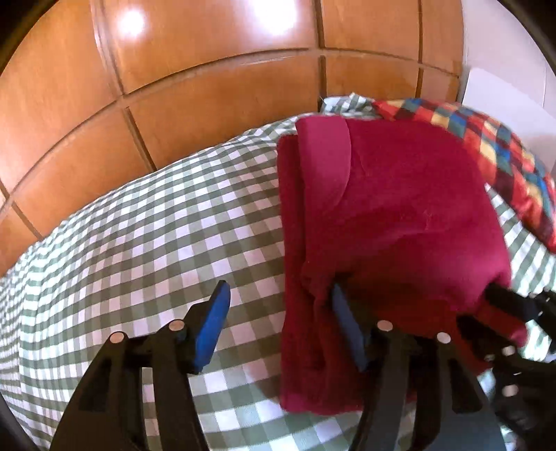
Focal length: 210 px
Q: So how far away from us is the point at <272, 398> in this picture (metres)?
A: ~0.107m
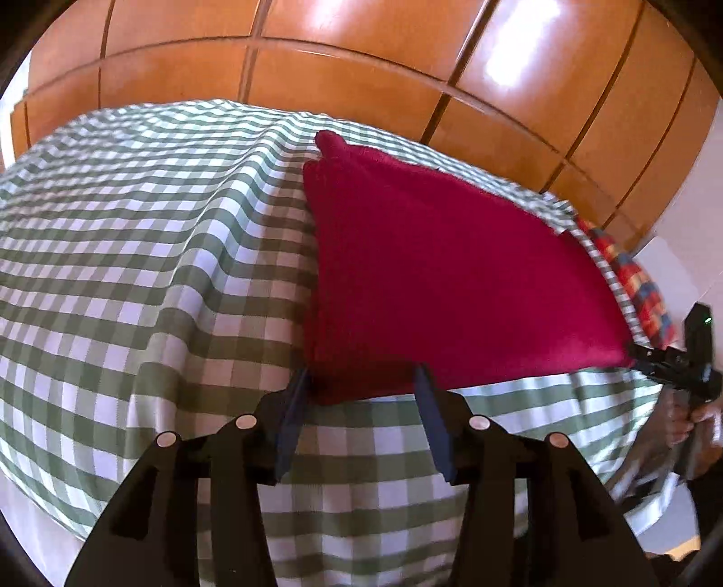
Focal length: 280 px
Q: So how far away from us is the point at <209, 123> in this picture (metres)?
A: ~0.293m
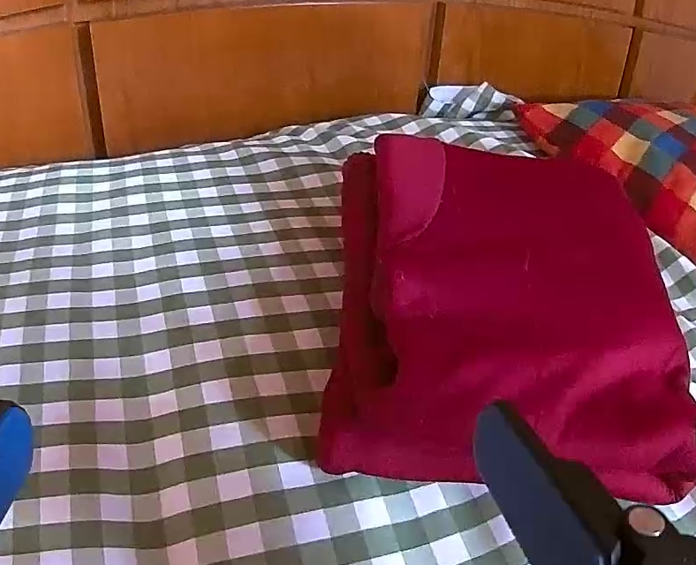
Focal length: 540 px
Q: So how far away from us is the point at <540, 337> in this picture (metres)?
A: ~0.252m
